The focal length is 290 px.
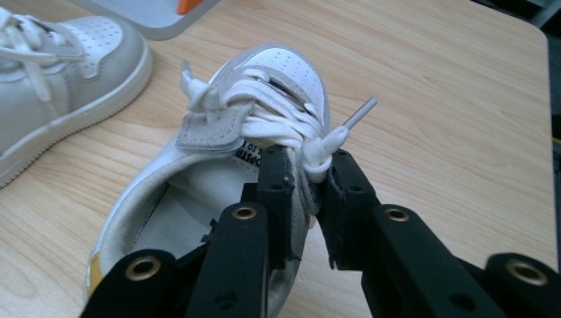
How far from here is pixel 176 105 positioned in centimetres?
22.0

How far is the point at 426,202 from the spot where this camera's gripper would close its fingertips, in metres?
0.137

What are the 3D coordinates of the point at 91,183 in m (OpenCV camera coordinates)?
(-0.119, 0.016, 0.181)

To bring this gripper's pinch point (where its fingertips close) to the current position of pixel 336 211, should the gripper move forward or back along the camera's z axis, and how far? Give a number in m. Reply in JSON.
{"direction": "back", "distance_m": 0.030}

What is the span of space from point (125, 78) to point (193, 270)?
7.06 inches

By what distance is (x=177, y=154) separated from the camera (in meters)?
0.096

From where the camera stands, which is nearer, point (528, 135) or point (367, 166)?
point (367, 166)

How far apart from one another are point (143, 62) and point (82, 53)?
1.62 inches

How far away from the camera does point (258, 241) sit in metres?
0.062

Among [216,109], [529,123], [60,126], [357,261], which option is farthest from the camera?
[529,123]

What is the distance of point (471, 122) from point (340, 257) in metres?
0.237

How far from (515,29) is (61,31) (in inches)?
17.55

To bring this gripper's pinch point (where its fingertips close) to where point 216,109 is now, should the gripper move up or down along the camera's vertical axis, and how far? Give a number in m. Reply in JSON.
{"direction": "up", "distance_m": 0.024}

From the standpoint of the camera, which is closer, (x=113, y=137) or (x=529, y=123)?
(x=113, y=137)

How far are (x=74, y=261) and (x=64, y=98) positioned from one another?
0.095 meters

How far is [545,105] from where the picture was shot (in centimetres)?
27.6

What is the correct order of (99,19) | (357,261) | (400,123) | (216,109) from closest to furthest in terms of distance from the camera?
(357,261), (216,109), (99,19), (400,123)

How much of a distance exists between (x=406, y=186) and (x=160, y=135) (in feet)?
0.597

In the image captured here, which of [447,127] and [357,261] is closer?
[357,261]

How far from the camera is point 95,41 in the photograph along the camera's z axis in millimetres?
186

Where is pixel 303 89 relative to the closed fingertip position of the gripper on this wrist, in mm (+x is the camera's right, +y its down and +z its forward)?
(1, -34, 2)

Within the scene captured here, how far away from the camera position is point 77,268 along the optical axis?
0.157 metres

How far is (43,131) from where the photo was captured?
173 mm

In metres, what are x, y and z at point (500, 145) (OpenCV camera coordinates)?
(0.188, -0.012, 0.243)

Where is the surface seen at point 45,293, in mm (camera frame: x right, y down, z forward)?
(-123, 70, 150)

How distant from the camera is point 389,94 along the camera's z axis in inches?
10.03

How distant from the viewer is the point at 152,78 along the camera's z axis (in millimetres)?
229
